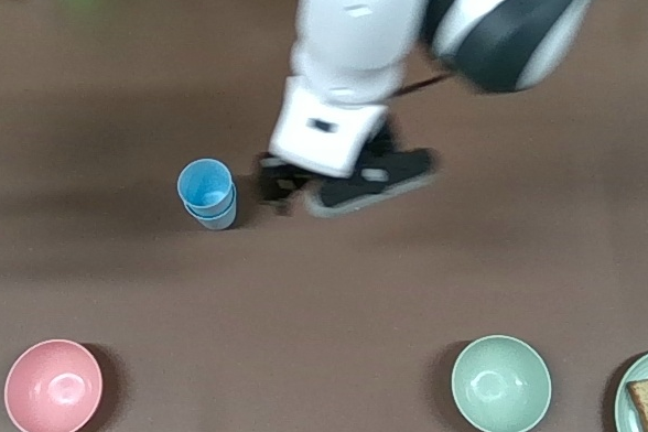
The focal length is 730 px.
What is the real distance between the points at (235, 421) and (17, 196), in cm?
49.4
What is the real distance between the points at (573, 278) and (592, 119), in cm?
27.0
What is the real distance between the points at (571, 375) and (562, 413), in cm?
5.6
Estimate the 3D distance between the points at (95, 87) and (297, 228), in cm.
42.1
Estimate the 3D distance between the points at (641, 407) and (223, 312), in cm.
59.9
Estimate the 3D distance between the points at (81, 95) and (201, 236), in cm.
32.8
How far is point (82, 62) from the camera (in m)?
1.227
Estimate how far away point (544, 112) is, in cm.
117.4
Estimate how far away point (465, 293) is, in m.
1.068
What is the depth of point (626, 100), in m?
1.177
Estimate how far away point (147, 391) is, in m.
1.043
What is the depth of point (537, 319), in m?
1.059
